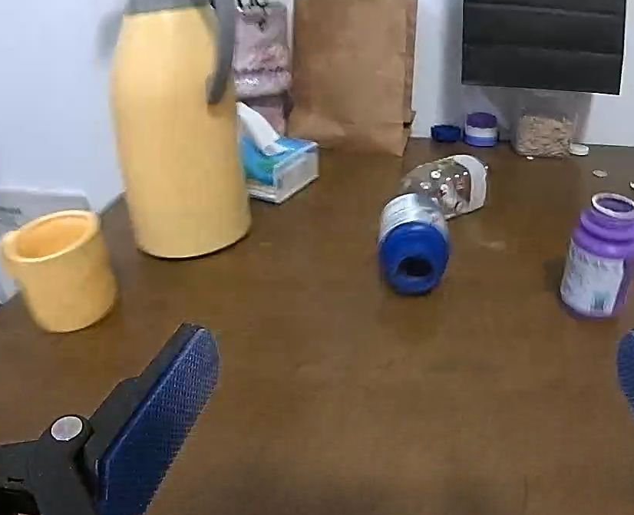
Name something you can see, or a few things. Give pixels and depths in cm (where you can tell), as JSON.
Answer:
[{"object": "blue jar", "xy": [414, 242], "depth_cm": 38.2}, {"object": "clear patterned jar", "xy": [448, 183]}, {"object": "yellow cup", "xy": [59, 271], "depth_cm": 35.8}, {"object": "tissue box", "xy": [278, 163], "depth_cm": 56.6}, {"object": "yellow thermos", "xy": [174, 117], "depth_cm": 41.1}]

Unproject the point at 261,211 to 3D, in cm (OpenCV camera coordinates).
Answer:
(-6.8, -5.5, 57.5)

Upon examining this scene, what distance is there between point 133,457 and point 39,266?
337 mm

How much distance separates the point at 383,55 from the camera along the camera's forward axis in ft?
2.211

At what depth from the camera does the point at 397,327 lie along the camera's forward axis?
1.236 ft

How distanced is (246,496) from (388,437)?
0.317 feet

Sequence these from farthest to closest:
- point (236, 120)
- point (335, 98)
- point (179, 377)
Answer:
point (335, 98), point (236, 120), point (179, 377)

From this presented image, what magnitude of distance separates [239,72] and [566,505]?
0.692 m

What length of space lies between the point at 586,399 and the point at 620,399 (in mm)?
27

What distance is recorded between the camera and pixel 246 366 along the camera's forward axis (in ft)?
1.143

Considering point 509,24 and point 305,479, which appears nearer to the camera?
point 305,479

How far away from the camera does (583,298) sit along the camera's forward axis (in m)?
0.346

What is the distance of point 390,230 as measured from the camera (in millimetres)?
392

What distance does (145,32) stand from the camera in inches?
15.00

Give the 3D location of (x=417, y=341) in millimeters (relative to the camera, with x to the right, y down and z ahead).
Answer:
(76, 66, 359)

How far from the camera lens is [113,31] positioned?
2.656 feet

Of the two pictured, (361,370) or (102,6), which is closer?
(361,370)

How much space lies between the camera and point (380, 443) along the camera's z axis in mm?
281
